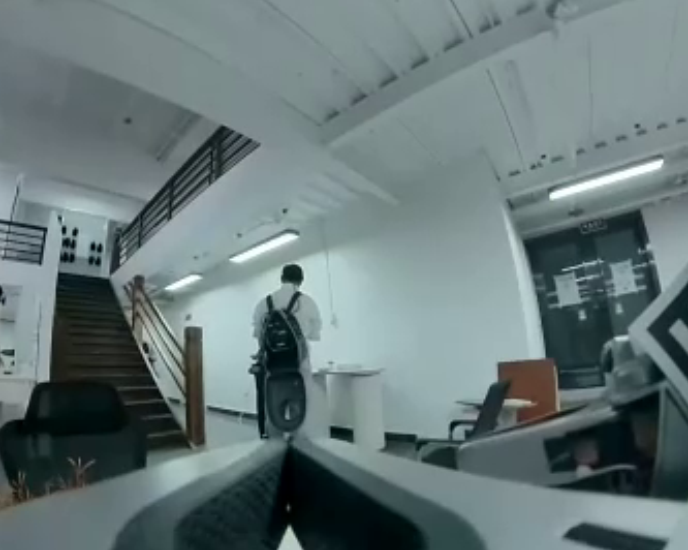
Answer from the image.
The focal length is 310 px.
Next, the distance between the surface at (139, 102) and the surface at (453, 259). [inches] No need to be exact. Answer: Close to 210in.
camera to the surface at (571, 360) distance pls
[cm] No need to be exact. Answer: The surface at (571, 360) sits about 426cm away.
